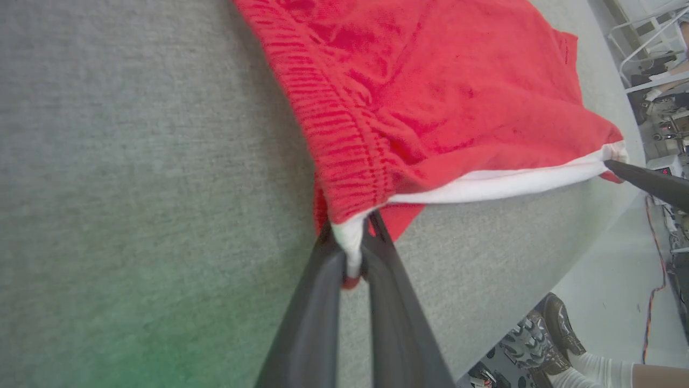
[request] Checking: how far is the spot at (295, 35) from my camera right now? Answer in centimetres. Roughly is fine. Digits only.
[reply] 11
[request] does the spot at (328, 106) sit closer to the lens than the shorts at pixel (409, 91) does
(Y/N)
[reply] Y
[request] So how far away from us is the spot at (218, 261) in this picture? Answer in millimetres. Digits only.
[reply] 86
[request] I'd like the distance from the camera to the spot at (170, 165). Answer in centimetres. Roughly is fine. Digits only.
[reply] 8
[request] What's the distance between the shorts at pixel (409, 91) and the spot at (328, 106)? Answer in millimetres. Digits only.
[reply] 56
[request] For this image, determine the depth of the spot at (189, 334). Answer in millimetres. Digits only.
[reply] 80
